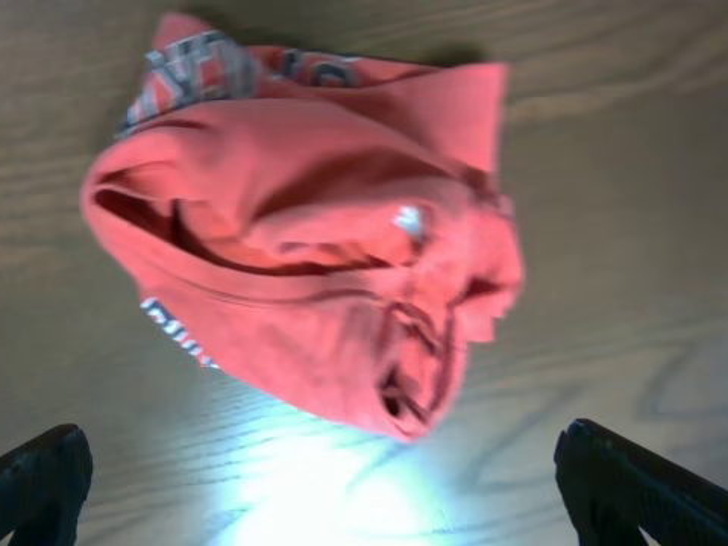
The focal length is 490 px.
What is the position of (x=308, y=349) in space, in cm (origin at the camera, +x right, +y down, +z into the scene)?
(-3.3, 4.5, 29.1)

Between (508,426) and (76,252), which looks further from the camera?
(508,426)

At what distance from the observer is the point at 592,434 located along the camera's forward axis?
3.48 inches

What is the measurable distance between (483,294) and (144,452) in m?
0.241

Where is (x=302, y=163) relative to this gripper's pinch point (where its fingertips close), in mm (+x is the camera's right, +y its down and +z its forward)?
(-26, -95, 178)

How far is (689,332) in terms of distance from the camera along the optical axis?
0.367 meters

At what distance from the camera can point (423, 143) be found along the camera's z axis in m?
0.305

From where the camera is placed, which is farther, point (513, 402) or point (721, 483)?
point (721, 483)

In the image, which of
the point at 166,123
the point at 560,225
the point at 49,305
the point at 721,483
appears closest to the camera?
the point at 166,123

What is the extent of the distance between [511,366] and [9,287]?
1.096 ft

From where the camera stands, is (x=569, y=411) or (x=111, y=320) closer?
(x=111, y=320)

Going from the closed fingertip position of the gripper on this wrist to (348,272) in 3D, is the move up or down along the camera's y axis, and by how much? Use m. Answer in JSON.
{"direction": "up", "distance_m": 0.034}

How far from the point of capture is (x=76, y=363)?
0.301 meters

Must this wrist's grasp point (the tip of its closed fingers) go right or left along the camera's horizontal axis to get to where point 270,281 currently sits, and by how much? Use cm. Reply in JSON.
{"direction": "left", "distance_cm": 4.6}

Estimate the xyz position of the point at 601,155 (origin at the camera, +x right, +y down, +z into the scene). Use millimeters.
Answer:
(162, -81, 351)

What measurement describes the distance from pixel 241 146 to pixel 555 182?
21.3 cm

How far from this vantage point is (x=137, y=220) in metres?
0.282

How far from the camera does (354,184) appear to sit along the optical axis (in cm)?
27.6

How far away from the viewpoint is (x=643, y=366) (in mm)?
363

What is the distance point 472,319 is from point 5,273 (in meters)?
0.297

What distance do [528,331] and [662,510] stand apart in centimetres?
28.7

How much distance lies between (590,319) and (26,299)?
0.376 m

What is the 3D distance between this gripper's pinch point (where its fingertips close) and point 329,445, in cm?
24.9

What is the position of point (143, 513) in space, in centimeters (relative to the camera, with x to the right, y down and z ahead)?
(-14.6, 15.9, 31.2)

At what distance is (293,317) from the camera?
287mm

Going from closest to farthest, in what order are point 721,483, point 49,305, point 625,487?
point 625,487
point 49,305
point 721,483

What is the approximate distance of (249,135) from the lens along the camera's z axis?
267mm
